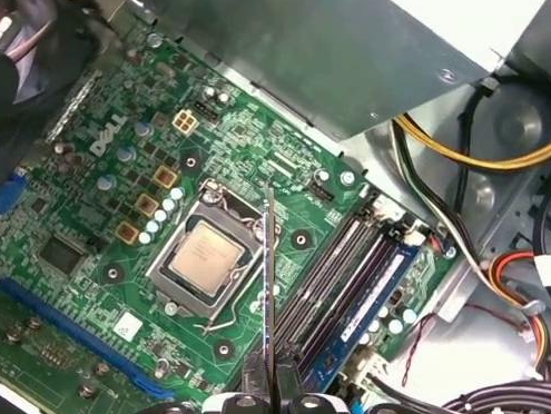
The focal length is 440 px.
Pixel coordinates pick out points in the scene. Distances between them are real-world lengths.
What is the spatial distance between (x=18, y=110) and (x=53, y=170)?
64 millimetres

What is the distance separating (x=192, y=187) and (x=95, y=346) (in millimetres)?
99

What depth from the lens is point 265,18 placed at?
16.3cm

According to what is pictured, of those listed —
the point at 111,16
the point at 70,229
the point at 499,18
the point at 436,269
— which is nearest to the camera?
the point at 499,18

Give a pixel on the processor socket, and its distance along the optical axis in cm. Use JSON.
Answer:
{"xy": [203, 259], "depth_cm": 23.9}

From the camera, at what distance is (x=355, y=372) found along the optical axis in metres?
0.24

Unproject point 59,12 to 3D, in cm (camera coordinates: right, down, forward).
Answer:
(-8.0, -7.2, 15.5)

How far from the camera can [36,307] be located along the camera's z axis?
0.731 feet

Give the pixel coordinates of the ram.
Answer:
(271,270)

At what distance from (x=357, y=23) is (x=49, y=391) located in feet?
0.60

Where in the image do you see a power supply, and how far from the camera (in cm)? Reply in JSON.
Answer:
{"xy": [366, 5], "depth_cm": 11.7}

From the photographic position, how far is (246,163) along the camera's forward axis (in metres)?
0.25

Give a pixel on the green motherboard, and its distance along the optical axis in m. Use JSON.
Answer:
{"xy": [78, 205], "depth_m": 0.236}

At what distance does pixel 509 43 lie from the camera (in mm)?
111

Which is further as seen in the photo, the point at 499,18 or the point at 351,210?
the point at 351,210

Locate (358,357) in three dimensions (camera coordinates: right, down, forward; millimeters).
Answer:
(45, 81, 242)

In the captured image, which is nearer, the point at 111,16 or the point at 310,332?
the point at 111,16

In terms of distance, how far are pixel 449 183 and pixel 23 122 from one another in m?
0.23

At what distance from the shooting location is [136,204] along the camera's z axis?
232 millimetres

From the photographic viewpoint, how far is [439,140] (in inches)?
10.61

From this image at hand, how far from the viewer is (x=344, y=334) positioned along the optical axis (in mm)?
236
